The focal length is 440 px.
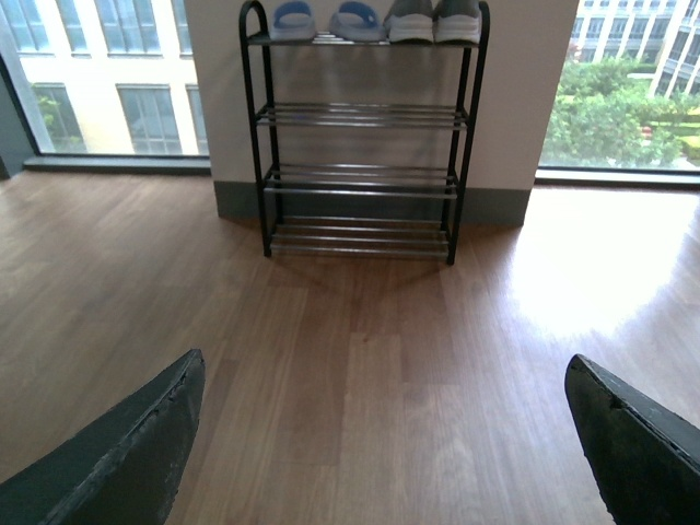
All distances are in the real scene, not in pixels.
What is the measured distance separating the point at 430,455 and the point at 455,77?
869 millimetres

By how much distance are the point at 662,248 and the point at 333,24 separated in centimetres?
103.0

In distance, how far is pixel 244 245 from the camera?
3.888ft

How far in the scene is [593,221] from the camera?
131.0 cm

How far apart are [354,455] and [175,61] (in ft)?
4.58

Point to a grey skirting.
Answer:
(235,202)

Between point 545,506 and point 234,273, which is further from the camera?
point 234,273

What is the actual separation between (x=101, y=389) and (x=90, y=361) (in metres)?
0.09

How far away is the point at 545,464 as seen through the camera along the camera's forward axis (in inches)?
25.12

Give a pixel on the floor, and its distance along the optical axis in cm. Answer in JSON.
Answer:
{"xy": [590, 284], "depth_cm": 102.6}

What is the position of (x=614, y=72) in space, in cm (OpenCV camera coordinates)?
(85.9, -63.6, 140.4)

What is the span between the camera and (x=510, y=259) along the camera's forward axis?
3.701 feet

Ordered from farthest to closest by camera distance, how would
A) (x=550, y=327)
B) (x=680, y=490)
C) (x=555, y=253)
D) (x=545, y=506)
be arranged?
(x=555, y=253) → (x=550, y=327) → (x=545, y=506) → (x=680, y=490)

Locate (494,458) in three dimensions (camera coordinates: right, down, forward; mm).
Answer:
(216, 285, 646)

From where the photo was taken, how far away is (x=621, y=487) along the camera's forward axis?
0.265 ft

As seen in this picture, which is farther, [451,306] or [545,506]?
[451,306]

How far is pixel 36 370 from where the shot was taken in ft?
2.57

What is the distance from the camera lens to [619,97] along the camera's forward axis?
1.44 metres

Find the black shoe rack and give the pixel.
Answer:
(362, 114)

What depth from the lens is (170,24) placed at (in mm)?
1395
